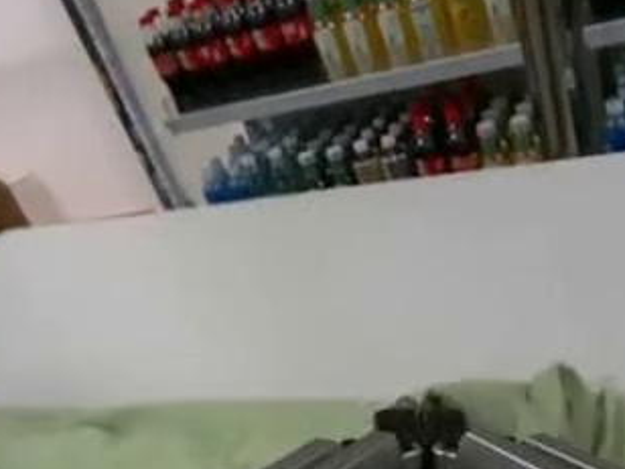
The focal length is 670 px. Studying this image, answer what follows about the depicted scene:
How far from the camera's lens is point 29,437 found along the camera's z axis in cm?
46.9

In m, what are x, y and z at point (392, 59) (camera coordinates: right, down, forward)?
(0.165, -0.351, 1.369)

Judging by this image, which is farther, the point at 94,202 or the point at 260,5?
the point at 94,202

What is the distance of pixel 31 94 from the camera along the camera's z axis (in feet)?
8.982

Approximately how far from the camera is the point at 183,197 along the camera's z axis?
2.663 meters

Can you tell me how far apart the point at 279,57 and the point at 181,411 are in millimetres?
1153

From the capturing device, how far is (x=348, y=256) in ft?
1.867

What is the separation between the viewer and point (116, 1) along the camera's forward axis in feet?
7.739

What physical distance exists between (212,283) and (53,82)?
2.293 metres

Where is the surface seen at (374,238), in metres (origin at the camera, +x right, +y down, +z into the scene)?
(0.055, 0.004, 0.578)

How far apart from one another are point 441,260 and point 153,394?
0.231 meters

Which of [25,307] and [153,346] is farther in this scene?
[25,307]

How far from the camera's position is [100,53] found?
1565mm

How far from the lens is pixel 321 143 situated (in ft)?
5.325

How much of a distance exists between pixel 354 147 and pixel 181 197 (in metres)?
1.295

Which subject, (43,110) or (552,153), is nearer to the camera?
(552,153)

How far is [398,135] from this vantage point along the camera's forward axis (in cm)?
147.5

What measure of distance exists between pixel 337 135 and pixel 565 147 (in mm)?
612

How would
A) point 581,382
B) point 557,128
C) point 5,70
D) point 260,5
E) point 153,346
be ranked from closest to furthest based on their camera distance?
point 581,382 < point 153,346 < point 557,128 < point 260,5 < point 5,70

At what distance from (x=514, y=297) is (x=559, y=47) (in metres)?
0.813

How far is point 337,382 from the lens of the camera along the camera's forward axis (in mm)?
423

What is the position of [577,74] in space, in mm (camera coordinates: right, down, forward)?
(493, -299, 1213)

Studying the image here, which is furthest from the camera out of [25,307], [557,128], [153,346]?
[557,128]
